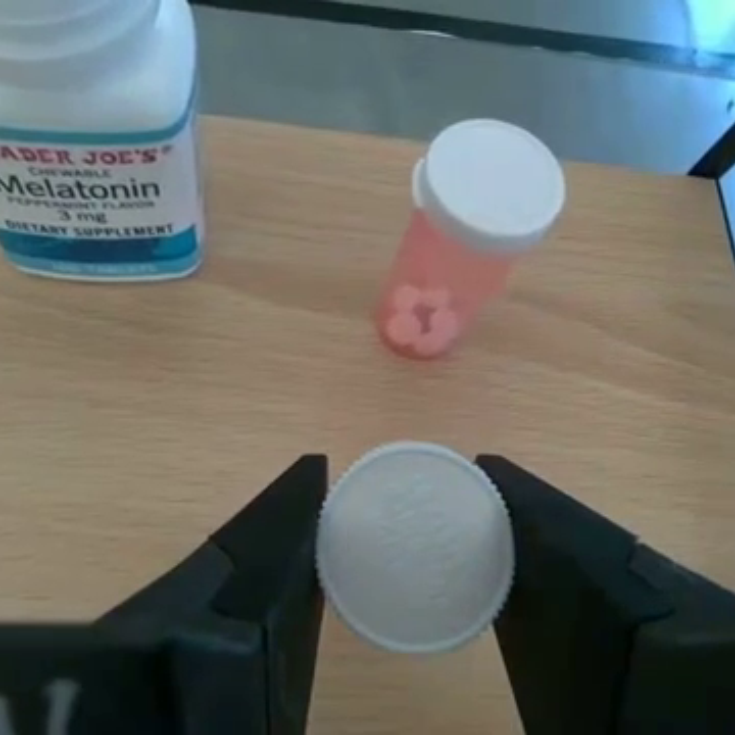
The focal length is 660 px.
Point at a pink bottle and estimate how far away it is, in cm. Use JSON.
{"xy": [484, 176], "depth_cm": 11.8}
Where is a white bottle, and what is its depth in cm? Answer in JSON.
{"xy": [50, 80], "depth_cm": 11.3}
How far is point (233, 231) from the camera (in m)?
0.182
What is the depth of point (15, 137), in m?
0.123
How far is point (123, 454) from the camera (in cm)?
15.2
